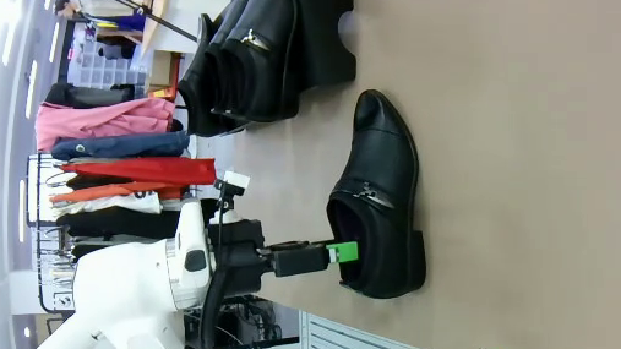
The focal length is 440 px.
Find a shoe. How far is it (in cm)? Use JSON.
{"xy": [371, 198], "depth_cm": 52.0}
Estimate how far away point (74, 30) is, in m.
4.450
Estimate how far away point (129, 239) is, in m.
1.924
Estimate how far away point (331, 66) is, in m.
0.612
